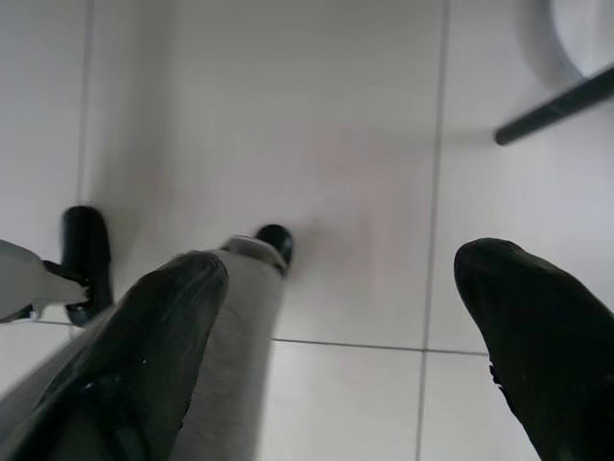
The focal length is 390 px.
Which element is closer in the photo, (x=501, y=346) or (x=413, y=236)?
(x=501, y=346)

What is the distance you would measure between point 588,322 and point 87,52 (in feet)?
2.36

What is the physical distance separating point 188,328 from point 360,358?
573 millimetres

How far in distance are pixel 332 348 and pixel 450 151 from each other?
0.35 metres

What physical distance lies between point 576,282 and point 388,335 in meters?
0.55

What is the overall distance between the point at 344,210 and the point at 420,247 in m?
0.13

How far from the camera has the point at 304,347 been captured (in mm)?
613

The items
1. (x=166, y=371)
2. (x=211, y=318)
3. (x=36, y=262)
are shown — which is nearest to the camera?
(x=166, y=371)

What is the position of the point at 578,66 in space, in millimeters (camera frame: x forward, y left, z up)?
(522, -366, 214)

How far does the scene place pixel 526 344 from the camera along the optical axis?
0.07 meters

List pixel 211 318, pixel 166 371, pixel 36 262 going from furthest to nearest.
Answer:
pixel 36 262 > pixel 211 318 > pixel 166 371

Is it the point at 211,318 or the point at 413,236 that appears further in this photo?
the point at 413,236

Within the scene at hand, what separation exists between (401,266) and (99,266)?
456mm

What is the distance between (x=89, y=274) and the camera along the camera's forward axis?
1.902 ft

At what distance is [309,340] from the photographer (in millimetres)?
602

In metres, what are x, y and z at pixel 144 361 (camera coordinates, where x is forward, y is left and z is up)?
(0.061, 0.026, -0.021)

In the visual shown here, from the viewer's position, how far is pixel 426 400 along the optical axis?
60.8 cm

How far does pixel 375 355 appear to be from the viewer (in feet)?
1.98

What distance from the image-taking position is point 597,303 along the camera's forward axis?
6.7 centimetres

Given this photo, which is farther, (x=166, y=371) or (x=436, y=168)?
(x=436, y=168)

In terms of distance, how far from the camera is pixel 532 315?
7.1cm

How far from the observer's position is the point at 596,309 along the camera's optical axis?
6.5cm

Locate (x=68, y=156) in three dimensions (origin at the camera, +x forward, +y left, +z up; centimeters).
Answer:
(59.6, 36.8, 10.8)
